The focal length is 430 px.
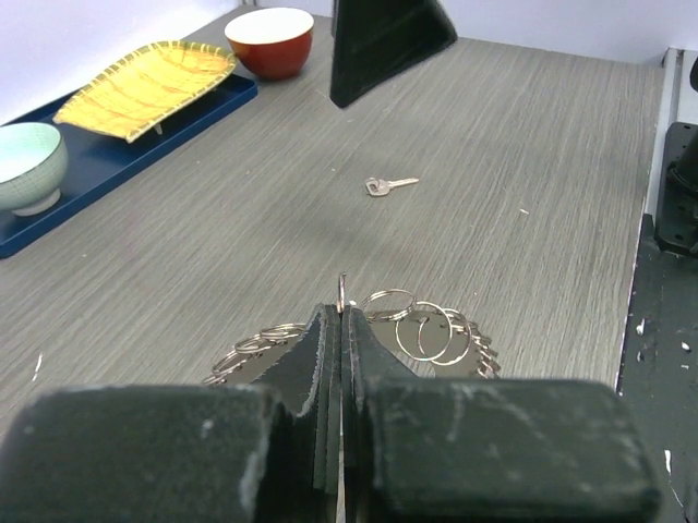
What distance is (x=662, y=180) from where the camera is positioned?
1.322ft

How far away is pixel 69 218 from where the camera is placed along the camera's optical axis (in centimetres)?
42.2

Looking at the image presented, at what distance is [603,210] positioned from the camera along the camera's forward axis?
388 mm

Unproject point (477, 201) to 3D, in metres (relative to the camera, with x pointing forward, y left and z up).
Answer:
(0.405, -0.120, 0.059)

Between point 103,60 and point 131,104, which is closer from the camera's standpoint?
point 131,104

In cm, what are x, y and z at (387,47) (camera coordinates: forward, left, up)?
(22.2, -2.0, 11.3)

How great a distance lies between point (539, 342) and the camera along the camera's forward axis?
11.98 inches

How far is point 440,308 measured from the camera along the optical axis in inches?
12.91

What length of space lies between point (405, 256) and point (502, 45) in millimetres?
445

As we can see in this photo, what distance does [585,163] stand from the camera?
0.433 metres

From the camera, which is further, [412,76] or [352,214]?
[412,76]

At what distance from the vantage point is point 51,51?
57.4 centimetres

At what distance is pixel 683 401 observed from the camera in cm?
27.0

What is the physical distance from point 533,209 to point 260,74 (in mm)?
392

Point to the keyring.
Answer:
(431,327)

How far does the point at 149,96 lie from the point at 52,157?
20.1 cm

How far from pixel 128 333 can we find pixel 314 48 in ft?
1.677

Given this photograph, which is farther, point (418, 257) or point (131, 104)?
point (131, 104)
